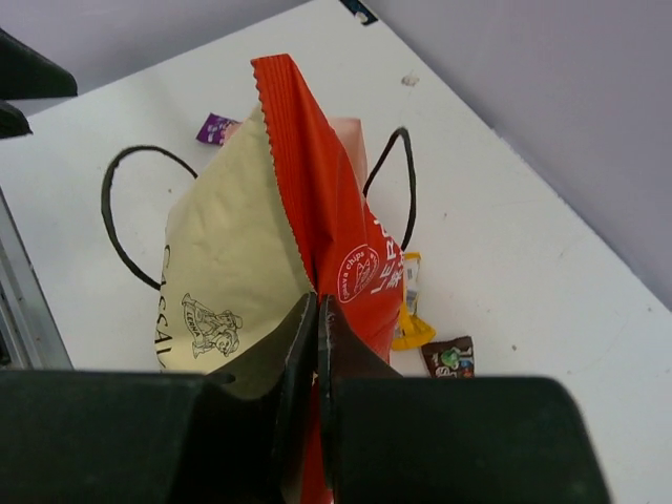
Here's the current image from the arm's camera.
Operator: Give me the range from the camera to the spot at pixel (158, 266).
Robot: 22.1 inches
Operator: Give me the range from the camera to the spot at pixel (303, 74).
Robot: 28.1 inches
Operator: How far away does the spot at pixel (540, 38) sit from the point where this was shot?
Robot: 21.1 inches
